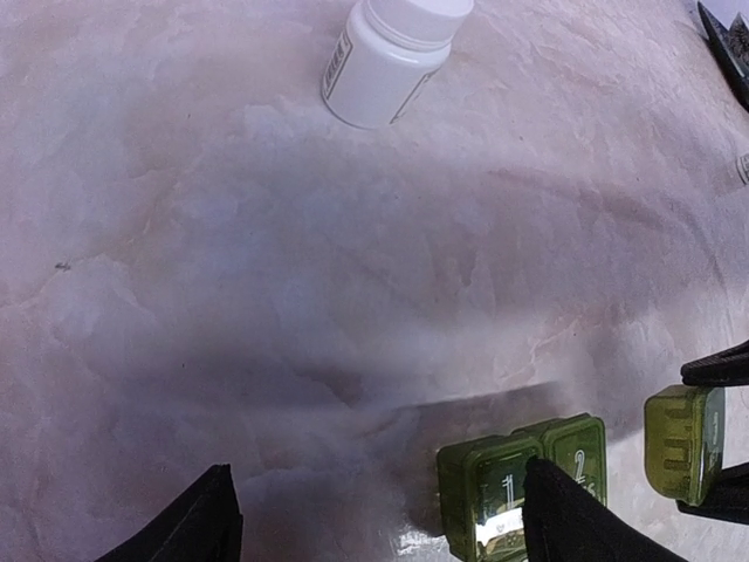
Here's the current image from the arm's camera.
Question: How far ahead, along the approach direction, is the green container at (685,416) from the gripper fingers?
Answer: About 1.0cm.

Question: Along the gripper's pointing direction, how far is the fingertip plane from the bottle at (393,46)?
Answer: The bottle at (393,46): 6.1cm.

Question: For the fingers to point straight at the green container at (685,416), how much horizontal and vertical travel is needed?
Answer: You'd go 9.9cm to the right and 0.3cm up.

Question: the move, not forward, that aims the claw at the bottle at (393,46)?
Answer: Move 0.4cm to the right and 10.1cm up.

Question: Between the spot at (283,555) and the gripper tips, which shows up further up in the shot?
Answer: In the shot, the gripper tips appear further up.

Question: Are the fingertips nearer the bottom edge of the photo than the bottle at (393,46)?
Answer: Yes.

